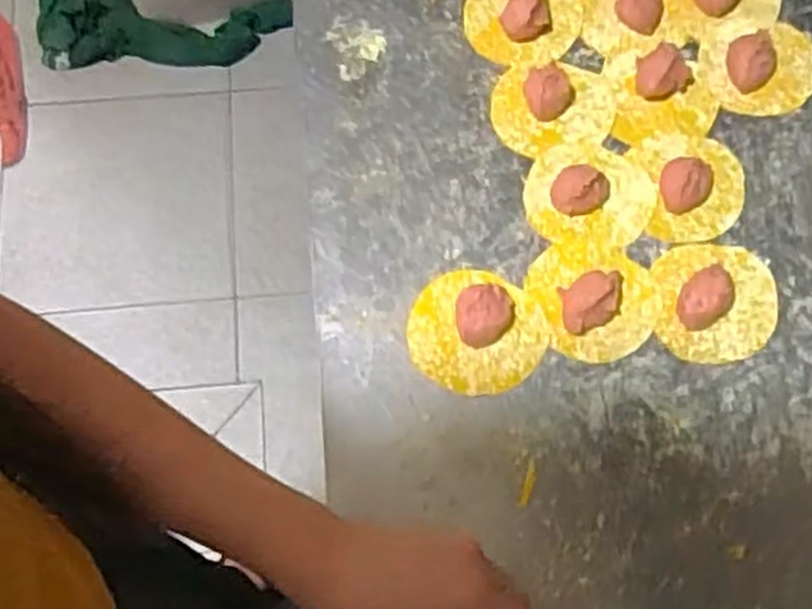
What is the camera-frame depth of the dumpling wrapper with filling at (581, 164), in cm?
55.2
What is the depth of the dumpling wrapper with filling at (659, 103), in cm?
57.6
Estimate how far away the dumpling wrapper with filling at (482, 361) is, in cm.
51.9
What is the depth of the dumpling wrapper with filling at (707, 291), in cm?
52.6
